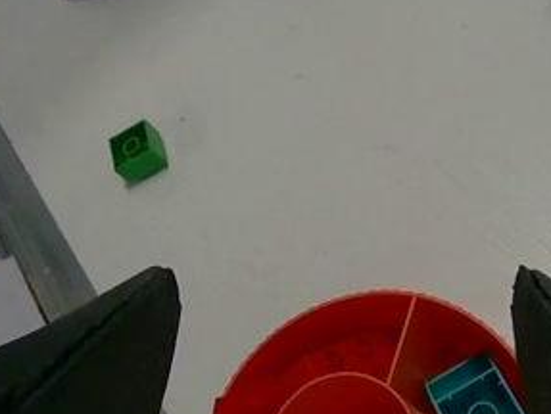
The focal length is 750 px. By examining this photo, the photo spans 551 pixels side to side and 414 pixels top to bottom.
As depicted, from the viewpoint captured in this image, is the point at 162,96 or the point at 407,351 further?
the point at 162,96

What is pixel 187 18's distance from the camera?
626 millimetres

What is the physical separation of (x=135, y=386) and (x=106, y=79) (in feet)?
1.76

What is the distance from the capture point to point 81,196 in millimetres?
582

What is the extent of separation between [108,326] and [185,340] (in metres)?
0.37

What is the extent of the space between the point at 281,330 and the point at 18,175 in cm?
36.5

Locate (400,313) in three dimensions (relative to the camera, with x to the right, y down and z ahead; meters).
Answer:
(0.055, 0.047, 0.326)

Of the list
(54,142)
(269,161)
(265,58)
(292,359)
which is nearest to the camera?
(292,359)

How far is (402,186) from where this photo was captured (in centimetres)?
45.8

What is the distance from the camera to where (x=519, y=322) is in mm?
137

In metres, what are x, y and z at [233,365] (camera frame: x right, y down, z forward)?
(-0.024, 0.094, 0.453)

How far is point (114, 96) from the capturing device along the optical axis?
0.62m

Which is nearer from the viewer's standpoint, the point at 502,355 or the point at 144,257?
the point at 502,355

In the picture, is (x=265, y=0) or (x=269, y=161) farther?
(x=265, y=0)

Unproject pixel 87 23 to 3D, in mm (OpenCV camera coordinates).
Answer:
(-162, -161, 683)

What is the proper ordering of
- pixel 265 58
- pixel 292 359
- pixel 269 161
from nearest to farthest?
pixel 292 359
pixel 269 161
pixel 265 58

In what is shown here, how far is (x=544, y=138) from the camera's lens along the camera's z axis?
1.403 feet

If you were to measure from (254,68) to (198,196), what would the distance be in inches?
4.27

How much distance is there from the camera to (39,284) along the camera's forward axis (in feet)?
1.84

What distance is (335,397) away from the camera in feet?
0.97

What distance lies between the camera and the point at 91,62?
65.4 centimetres

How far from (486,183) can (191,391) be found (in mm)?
215

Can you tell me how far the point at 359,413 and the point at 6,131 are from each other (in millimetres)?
458
